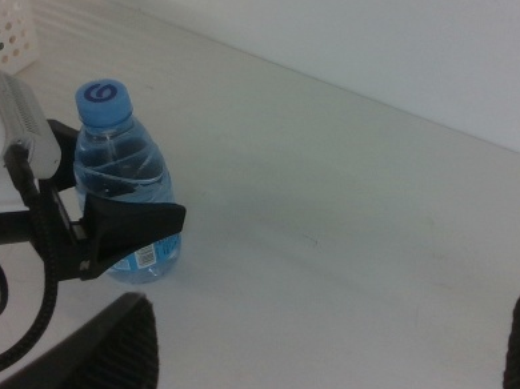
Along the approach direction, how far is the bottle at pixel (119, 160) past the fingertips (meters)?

about 0.256 m

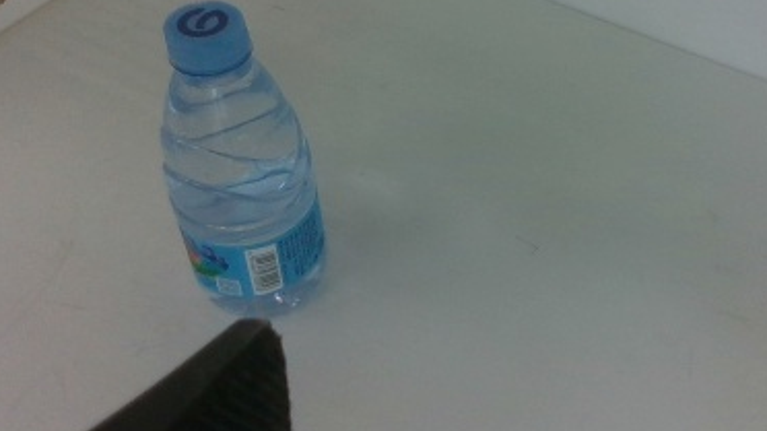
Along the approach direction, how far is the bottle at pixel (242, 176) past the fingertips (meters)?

about 0.265 m

